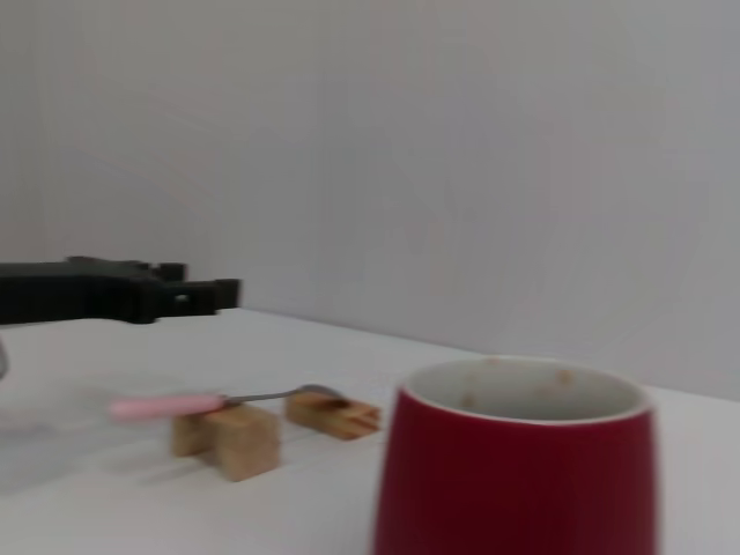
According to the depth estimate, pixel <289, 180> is 0.780 m from the camera.
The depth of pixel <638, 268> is 0.551 m.
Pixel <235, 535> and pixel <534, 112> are 0.413 m apart.
